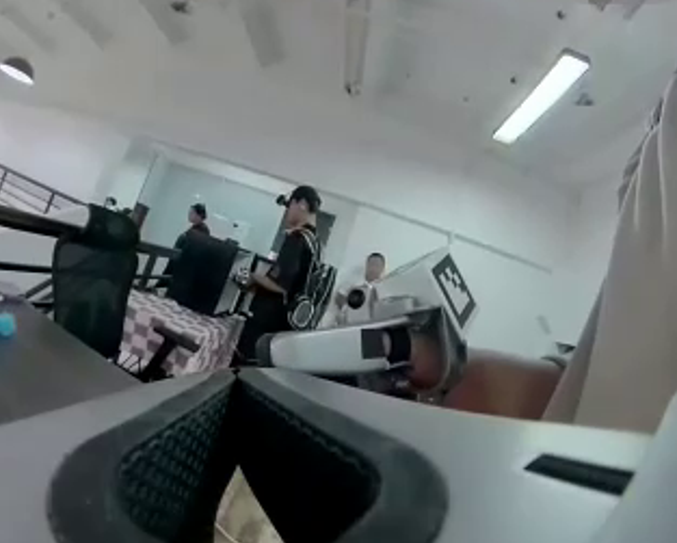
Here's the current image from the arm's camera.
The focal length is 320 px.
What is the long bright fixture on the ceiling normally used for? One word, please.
Lighting
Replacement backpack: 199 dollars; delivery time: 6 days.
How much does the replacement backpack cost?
199 dollars
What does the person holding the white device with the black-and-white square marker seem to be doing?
Operating a hand-held gripper
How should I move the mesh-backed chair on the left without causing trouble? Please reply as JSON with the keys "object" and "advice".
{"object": "mesh-backed chair", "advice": "Hold it by the frame and move it slowly, keeping clear of the table and railing."}
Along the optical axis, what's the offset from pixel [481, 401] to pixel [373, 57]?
8.1 feet farther.
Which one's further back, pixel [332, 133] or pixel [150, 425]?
Pixel [332, 133] is deeper.
